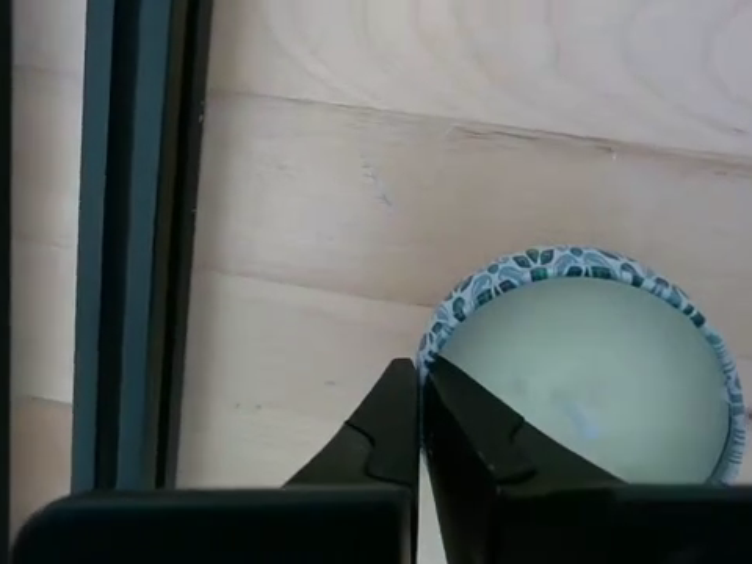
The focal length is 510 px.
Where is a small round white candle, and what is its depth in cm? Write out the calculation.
Pixel: (596, 359)
Edges: (500, 298), (722, 446)
Size in pixels = sqrt((722 - 500)**2 + (446 - 298)**2) = 267 px
Actual size ~ 5.8 cm
Distance from the camera = focal length * actual size / size in pixels = 510 * 5.8 / 267 = 11.1 cm
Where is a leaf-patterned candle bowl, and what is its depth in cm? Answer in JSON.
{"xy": [545, 263], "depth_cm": 11.0}
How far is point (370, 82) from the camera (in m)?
0.12
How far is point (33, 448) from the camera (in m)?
0.14
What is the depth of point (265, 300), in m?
0.13
